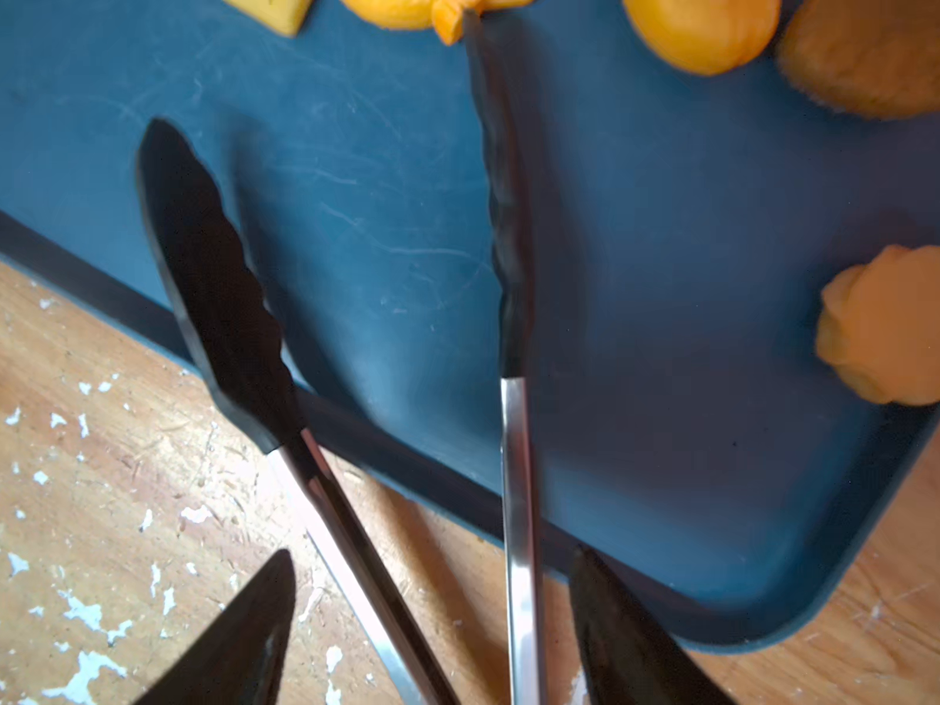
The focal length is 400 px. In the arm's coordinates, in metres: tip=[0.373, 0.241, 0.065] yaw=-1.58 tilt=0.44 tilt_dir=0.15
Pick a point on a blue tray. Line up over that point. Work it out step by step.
Blue tray: at (711, 194)
Going straight down, the gripper lands at: (445, 504)
Offset right in the picture ~ 0.085 m
Offset up in the picture ~ 0.095 m
Picture right, in the arm's axes = (cos(yaw), sin(yaw)) = (cos(-1.58), sin(-1.58)) = (-0.009, -1.000)
Picture up, in the arm's axes = (-sin(yaw), cos(yaw)) = (1.000, -0.009)
Move = offset right * picture right + offset up * picture up = 0.085 * (-0.009, -1.000) + 0.095 * (1.000, -0.009) = (0.094, -0.086) m
New position = tip + move = (0.373, 0.241) + (0.094, -0.086) = (0.467, 0.155) m
Distance to move = sqrt(0.094**2 + (-0.086)**2) = 0.127 m
Lined up to begin with (within 0.02 m)? 0.127 >= 0.02, so no
